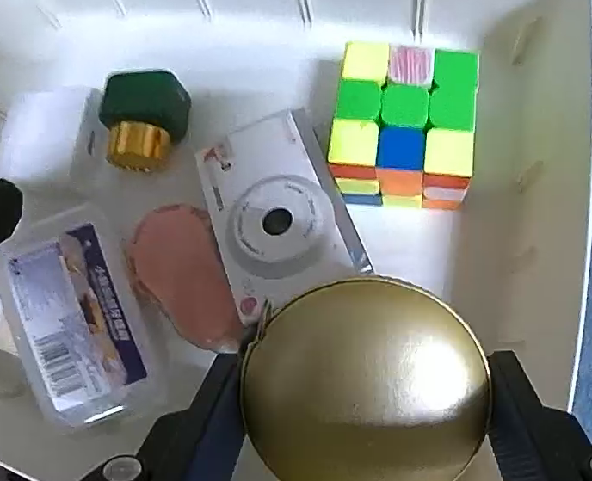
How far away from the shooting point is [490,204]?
0.761ft

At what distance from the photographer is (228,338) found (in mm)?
225

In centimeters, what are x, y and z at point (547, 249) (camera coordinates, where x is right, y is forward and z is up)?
(8.9, 17.5, -0.4)

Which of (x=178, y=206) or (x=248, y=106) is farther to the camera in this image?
(x=248, y=106)

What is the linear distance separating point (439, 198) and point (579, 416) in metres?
0.119

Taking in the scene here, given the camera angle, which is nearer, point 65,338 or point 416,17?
point 65,338

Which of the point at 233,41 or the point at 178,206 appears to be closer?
the point at 178,206

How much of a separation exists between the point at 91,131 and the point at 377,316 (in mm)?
208

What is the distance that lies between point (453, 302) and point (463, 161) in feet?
0.233

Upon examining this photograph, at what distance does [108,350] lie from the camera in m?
0.208

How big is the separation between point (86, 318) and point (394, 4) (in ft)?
0.655

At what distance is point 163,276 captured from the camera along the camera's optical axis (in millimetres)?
234

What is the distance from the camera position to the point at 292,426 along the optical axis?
0.101m

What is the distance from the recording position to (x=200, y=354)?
24.0cm

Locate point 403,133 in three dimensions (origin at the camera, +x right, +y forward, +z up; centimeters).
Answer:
(3.9, 19.0, 3.9)

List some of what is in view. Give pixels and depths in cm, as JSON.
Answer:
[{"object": "puzzle cube", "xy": [407, 126], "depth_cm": 19.1}, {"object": "green-capped bottle", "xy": [146, 119], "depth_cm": 23.7}, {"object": "round gold tin", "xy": [366, 394], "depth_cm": 9.8}, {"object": "white tray", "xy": [565, 170], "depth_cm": 16.8}]

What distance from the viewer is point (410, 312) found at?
0.099m

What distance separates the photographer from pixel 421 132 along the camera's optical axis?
18.9cm
